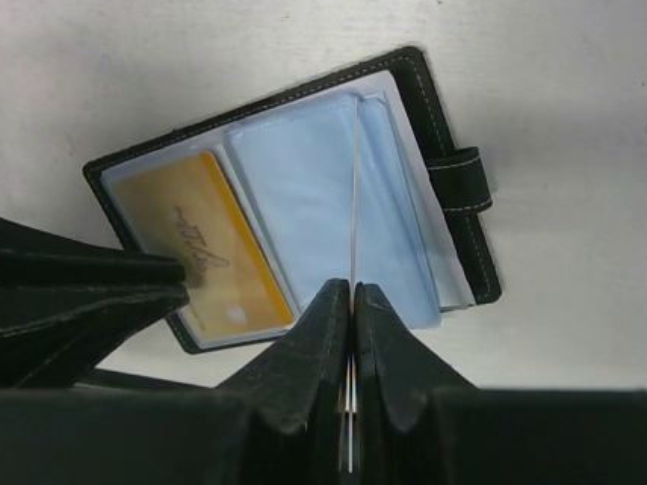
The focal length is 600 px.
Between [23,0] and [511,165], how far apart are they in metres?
0.20

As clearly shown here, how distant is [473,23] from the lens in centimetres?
19.3

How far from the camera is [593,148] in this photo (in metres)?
0.20

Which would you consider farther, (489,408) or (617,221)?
(617,221)

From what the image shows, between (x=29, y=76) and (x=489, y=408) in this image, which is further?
(x=29, y=76)

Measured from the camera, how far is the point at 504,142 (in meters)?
0.21

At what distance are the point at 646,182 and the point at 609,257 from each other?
32mm

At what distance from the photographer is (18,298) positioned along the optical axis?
0.667 feet

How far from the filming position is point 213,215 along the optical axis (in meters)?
0.25

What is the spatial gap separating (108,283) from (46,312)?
4.0cm

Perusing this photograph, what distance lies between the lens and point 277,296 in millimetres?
260

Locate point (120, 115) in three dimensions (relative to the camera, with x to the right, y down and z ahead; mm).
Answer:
(-85, -54, 254)

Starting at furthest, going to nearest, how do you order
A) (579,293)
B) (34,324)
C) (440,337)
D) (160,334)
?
(160,334) → (440,337) → (579,293) → (34,324)

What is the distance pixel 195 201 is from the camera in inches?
9.85

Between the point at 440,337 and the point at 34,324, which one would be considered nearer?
the point at 34,324

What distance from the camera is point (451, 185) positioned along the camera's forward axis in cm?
20.9

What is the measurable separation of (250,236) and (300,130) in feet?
0.18

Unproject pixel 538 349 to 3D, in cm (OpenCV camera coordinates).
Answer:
(8.9, 4.4, 24.1)

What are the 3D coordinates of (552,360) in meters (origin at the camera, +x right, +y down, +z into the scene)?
(0.094, 0.049, 0.241)

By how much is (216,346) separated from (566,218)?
16.9cm

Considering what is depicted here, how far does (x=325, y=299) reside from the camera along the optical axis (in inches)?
4.90

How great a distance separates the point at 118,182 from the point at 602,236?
197mm

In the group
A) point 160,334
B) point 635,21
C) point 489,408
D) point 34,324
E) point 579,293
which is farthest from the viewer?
point 160,334
